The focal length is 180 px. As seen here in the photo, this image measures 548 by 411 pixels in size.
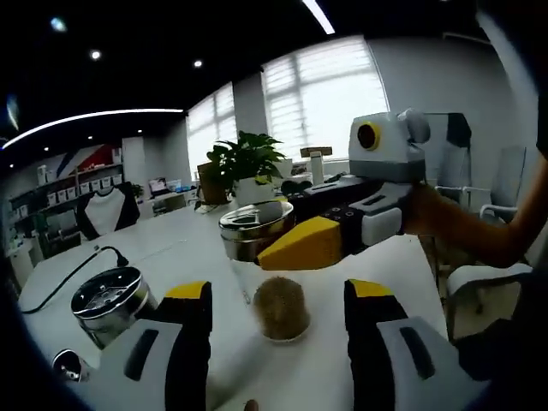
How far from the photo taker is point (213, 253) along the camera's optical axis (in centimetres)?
36.8

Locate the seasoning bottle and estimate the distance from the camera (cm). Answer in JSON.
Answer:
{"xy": [248, 244], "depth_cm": 10.0}

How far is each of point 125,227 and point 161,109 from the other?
10.775 ft

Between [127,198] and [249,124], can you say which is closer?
[127,198]

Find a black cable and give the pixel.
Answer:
[73,274]

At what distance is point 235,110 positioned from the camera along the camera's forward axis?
276.5 centimetres

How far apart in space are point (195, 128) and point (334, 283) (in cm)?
425.1

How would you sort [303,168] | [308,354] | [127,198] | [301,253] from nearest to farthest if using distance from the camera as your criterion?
1. [301,253]
2. [308,354]
3. [127,198]
4. [303,168]

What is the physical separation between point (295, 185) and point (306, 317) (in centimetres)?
72.2

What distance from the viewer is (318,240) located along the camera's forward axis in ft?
0.300

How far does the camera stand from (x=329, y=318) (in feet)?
0.533

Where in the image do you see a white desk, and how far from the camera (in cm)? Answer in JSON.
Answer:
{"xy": [193, 248], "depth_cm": 40.3}

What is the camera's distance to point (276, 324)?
0.402ft

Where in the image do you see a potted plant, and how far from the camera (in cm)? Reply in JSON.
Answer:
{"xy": [244, 167], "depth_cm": 84.0}

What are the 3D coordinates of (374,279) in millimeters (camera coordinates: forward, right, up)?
(209, 132, -106)

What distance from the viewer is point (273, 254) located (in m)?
0.090

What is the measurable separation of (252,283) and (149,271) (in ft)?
1.066

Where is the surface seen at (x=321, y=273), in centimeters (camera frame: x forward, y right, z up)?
(25.3, 6.4, -10.6)

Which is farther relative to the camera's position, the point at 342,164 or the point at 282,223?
the point at 342,164

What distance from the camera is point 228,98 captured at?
2839 mm

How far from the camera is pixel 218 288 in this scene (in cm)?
24.3
